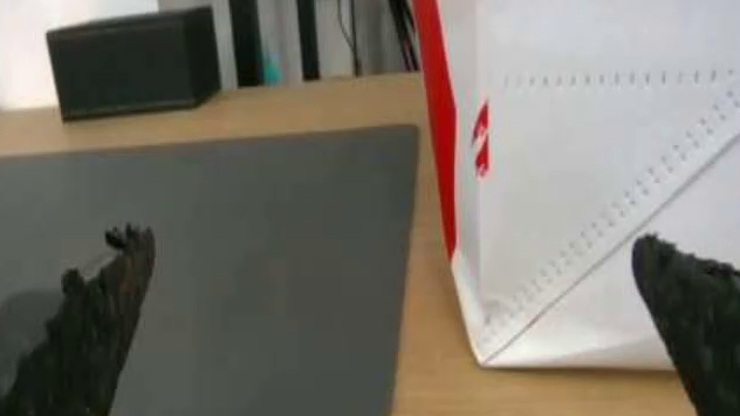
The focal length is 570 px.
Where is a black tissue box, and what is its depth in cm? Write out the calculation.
Location: (144, 62)
Opposite edges: (54, 75), (217, 54)
Size in pixels = √((217 − 54)² + (75 − 54)²) = 164 px
Actual size ≈ 22.6 cm
Distance from the camera = focal length × actual size ÷ size in pixels = 570 × 22.6 ÷ 164 = 78.5 cm
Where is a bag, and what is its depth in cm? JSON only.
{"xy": [659, 9], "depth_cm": 19.9}
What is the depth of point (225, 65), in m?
1.037
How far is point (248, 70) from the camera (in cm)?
102.5
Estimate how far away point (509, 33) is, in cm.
22.1
